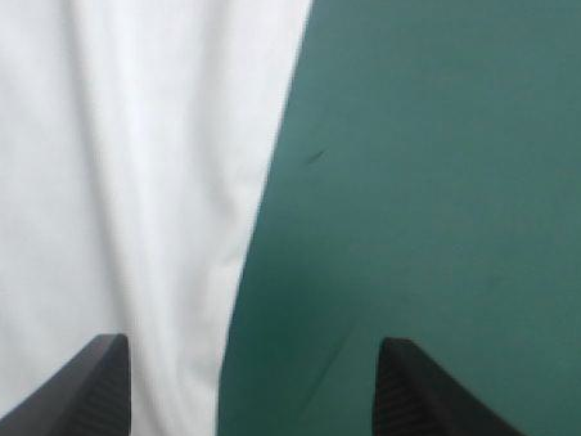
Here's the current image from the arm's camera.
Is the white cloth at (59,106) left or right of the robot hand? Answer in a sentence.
Relative to the end effector, the white cloth at (59,106) falls on the left.
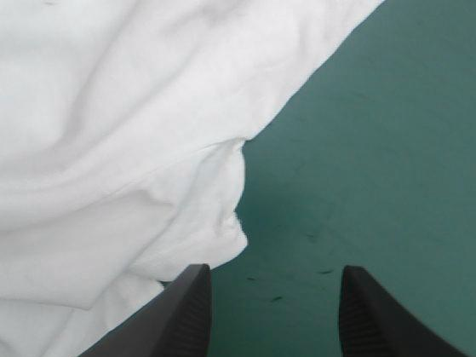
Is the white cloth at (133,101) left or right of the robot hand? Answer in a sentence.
Relative to the end effector, the white cloth at (133,101) falls on the left.
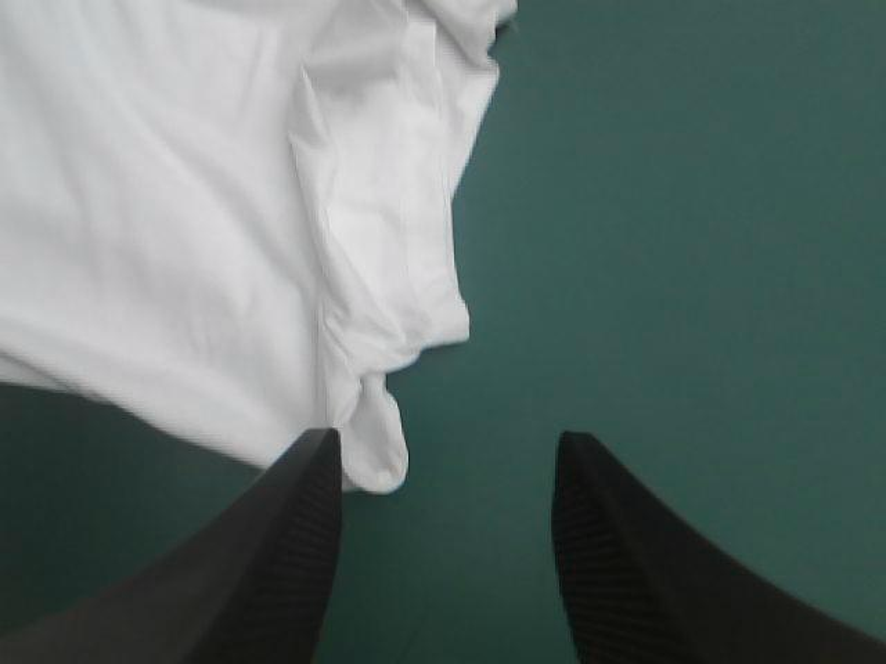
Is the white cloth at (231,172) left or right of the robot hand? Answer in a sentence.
Relative to the end effector, the white cloth at (231,172) falls on the left.
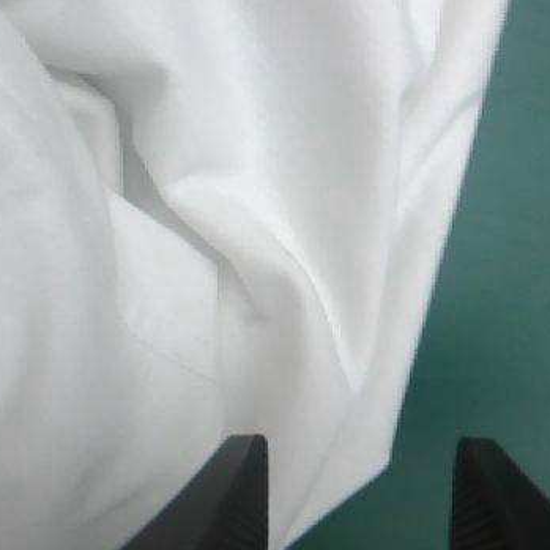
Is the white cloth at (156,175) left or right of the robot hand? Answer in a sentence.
Relative to the end effector, the white cloth at (156,175) falls on the left.
